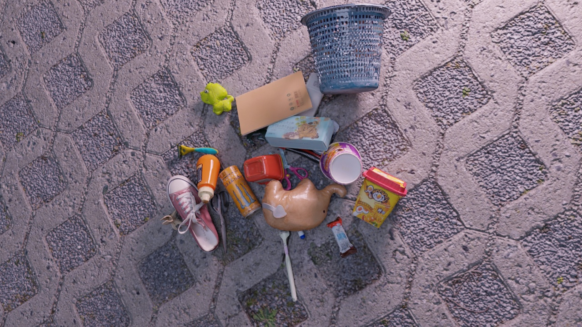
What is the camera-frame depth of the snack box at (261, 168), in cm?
112.6
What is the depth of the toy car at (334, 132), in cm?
112.9
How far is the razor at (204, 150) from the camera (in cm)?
121.3
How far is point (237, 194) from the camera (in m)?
1.13
